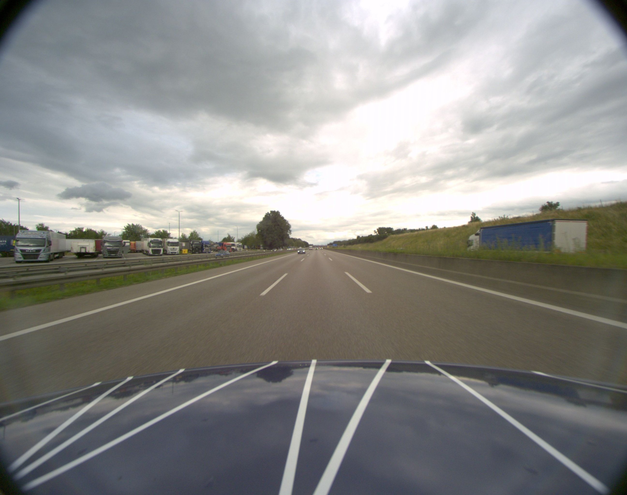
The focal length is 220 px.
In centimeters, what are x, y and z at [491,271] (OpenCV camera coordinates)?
(617, 74, 768)

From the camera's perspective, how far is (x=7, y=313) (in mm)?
6223

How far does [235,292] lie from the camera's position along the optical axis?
8.55 meters

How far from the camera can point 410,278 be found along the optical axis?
10784 millimetres

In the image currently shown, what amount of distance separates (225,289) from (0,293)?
6064mm

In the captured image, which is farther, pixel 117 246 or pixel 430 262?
pixel 117 246

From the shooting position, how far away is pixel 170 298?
25.3ft

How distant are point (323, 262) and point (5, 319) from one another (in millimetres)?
19359

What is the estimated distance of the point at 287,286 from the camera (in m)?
9.41

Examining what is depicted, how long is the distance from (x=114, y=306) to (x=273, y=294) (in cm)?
481

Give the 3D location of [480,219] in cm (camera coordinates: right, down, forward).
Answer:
(5584, -1043, 7423)

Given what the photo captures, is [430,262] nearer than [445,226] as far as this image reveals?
Yes

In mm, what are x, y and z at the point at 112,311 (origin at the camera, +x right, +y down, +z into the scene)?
(-5732, 1746, 6227)

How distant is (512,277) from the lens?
6850 millimetres

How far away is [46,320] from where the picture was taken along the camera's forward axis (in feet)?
18.2

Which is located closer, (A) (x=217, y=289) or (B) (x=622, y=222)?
(A) (x=217, y=289)

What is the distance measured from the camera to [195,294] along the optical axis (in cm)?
837

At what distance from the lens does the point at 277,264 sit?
70.5 ft

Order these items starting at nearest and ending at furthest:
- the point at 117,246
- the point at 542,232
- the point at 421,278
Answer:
1. the point at 421,278
2. the point at 542,232
3. the point at 117,246

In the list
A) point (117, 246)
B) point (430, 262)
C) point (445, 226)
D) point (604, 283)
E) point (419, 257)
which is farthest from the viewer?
point (445, 226)

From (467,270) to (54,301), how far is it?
49.3 ft

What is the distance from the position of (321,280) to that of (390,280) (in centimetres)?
326

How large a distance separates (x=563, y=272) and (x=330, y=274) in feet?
30.3
